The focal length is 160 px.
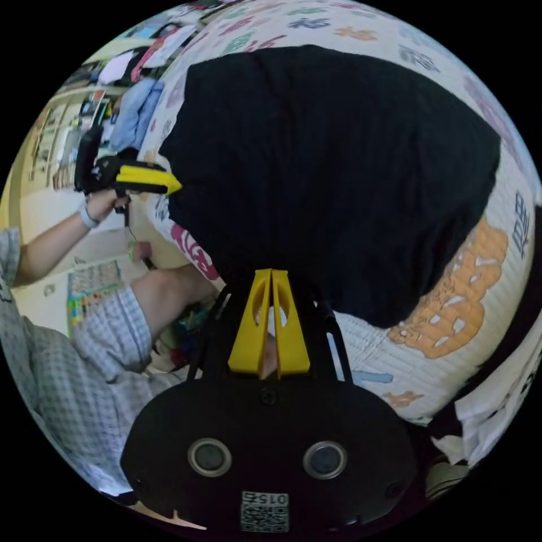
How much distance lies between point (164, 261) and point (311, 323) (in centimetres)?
161.5

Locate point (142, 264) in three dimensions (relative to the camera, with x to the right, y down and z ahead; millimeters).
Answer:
(-1379, -114, 1347)

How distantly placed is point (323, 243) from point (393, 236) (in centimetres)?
5.6

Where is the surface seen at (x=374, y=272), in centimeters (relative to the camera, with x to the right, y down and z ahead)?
(7.9, -0.2, 10.8)

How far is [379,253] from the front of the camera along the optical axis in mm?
103

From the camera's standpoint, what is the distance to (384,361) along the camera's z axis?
122 mm

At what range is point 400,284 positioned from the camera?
0.099 metres

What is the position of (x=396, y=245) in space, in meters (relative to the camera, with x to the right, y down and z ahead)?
(0.092, -0.022, 0.097)

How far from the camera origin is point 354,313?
0.128 meters

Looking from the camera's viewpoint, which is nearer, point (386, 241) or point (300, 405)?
point (300, 405)

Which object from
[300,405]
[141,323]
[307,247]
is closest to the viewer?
[300,405]

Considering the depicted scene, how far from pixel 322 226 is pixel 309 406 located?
114 mm

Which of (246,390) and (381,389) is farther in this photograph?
(381,389)

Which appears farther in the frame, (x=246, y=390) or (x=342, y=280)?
(x=342, y=280)

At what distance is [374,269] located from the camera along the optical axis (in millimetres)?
108

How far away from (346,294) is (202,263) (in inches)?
7.60

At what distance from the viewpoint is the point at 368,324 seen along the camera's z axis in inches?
4.94

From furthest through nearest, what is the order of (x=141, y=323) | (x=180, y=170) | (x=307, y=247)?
(x=141, y=323) → (x=180, y=170) → (x=307, y=247)

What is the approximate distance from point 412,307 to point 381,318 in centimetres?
2.8

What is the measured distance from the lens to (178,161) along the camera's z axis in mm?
178

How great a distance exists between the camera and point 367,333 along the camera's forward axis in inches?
5.01

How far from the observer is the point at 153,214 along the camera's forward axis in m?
0.285

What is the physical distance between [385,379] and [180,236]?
13.40 inches
